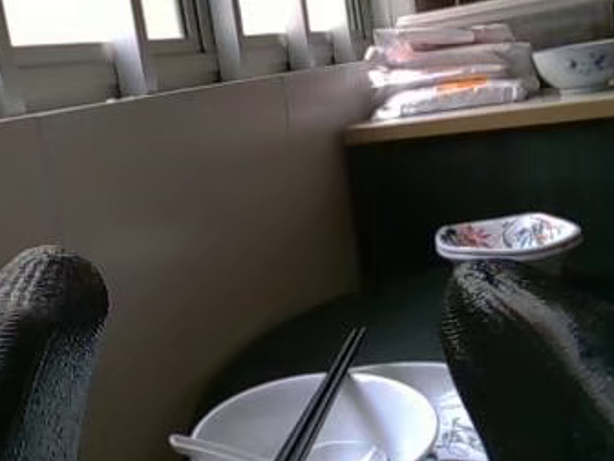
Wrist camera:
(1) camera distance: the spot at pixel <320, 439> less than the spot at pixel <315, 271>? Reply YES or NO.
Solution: YES
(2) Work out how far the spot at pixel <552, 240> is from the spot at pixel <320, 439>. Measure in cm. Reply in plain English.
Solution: Close to 40.6 cm.
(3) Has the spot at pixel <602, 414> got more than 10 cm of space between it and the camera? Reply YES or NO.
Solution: NO
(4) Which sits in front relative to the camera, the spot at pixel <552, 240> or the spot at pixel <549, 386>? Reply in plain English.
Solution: The closer one is the spot at pixel <549, 386>.
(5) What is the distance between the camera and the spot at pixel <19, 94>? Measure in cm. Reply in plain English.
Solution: It's roughly 52.6 cm from the lens.
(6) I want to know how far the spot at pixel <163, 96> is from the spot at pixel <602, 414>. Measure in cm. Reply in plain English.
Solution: 57.1 cm
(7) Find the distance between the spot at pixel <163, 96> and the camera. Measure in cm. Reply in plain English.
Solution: Its depth is about 60.8 cm.
